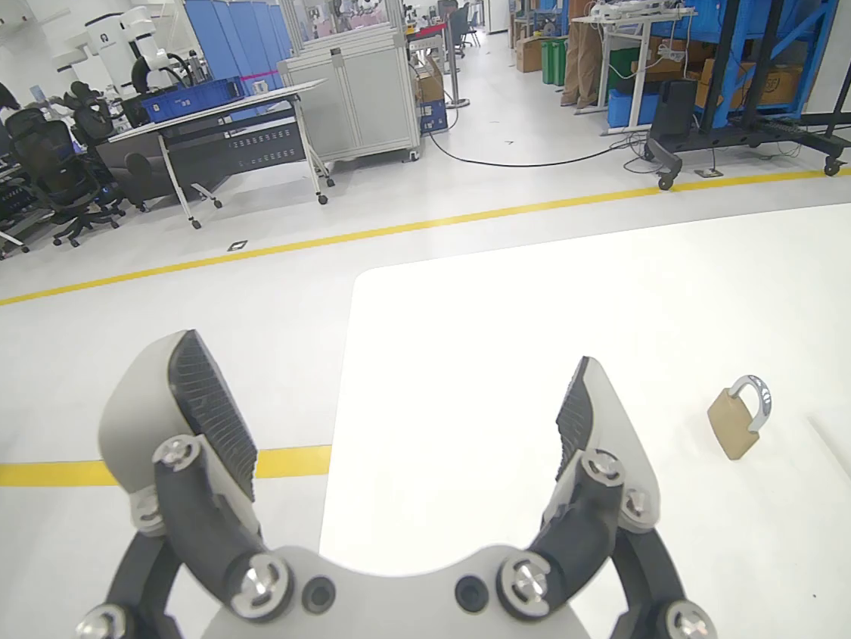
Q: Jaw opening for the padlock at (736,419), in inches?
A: 1.5 inches.
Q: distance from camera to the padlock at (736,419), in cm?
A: 25.6 centimeters.
